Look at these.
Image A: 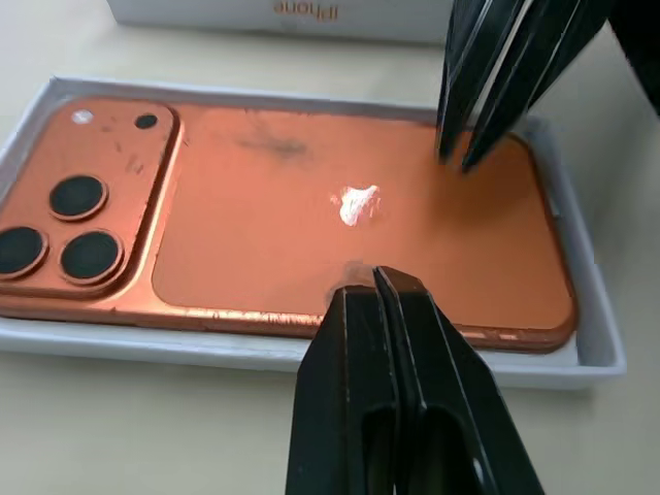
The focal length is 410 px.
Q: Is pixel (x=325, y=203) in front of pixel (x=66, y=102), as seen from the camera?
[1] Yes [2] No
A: 1
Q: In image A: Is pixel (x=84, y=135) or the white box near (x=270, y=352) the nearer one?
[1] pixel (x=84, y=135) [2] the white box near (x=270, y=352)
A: 2
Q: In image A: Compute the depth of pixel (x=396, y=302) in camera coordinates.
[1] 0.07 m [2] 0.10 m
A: 1
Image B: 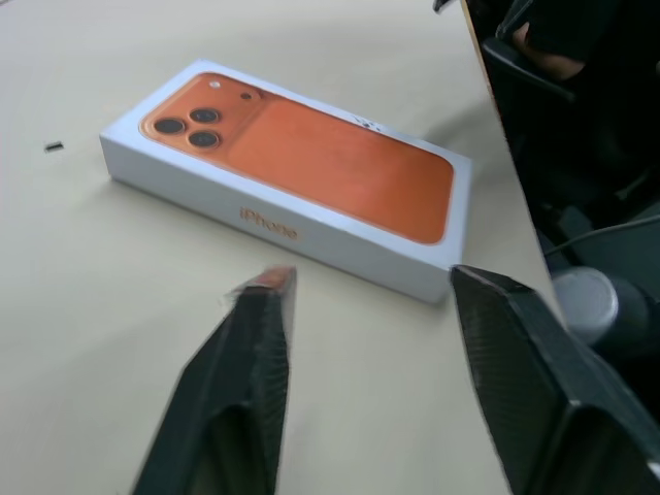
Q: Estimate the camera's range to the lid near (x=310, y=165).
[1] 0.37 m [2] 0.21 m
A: 2
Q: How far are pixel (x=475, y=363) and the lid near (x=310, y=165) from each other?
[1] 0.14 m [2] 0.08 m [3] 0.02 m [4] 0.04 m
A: 1
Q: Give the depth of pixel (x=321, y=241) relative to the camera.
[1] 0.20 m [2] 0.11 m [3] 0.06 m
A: 1
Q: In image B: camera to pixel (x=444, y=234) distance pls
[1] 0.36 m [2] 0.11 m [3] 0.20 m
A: 3
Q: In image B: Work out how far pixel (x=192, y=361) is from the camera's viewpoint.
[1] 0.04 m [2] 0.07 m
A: 2
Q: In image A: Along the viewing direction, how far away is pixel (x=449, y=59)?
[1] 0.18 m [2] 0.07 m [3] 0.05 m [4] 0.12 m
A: 4
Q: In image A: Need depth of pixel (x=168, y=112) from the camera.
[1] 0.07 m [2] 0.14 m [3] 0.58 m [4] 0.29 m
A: 2
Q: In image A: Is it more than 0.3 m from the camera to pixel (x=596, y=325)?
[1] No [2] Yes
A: 1
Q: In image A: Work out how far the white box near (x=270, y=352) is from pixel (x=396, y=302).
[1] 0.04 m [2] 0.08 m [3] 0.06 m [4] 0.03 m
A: 1
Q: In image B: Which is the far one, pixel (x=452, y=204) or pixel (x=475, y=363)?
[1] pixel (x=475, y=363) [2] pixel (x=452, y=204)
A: 2
